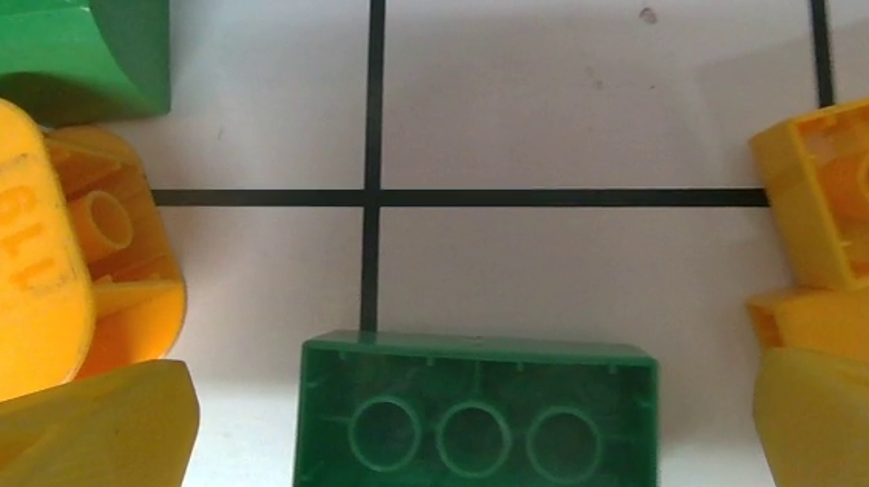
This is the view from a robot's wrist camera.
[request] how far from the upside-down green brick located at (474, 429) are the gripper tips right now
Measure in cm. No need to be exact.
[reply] 2 cm.
